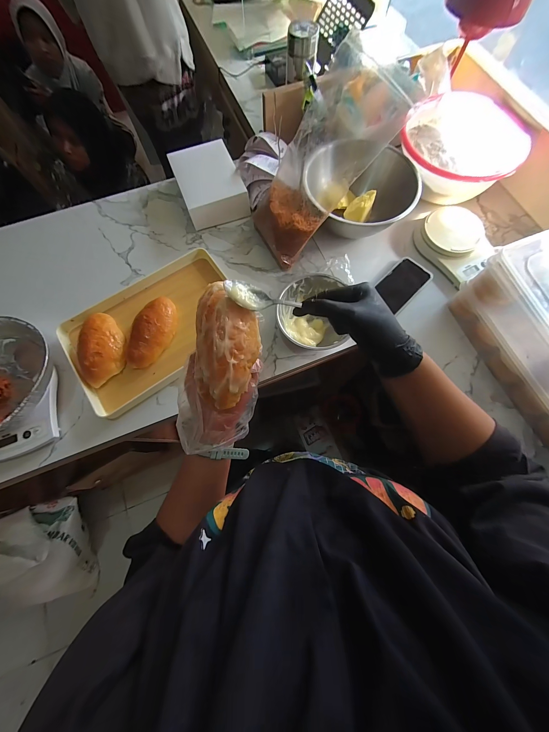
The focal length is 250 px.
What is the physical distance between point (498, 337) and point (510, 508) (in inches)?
13.86

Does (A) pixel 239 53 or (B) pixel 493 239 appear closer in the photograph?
(B) pixel 493 239

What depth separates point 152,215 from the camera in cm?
63.1

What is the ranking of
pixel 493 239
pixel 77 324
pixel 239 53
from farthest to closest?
pixel 239 53
pixel 493 239
pixel 77 324

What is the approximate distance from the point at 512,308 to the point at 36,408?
846 mm

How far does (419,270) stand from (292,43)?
1.863ft

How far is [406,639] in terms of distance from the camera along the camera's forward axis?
0.484 feet

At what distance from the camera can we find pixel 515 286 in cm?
40.9

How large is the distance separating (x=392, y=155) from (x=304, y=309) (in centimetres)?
46.4

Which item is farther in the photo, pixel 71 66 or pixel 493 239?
pixel 71 66

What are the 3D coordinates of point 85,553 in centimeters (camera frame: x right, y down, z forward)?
(-78.9, 78.2, 105.8)

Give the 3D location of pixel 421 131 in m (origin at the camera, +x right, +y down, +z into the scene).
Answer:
(0.342, -0.546, 0.590)

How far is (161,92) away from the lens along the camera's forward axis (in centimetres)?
84.1

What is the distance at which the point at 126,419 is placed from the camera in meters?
0.494

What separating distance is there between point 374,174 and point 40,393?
0.774 metres

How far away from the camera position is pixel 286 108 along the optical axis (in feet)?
1.987

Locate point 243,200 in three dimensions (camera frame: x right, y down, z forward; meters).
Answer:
(-0.072, -0.389, 0.596)

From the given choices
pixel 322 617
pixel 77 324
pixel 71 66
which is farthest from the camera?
pixel 71 66

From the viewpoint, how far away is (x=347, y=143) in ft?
1.661

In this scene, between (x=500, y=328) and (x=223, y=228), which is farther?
(x=223, y=228)

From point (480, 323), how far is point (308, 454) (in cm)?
41.2

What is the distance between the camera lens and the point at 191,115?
94.4 cm

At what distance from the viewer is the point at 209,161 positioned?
597 millimetres
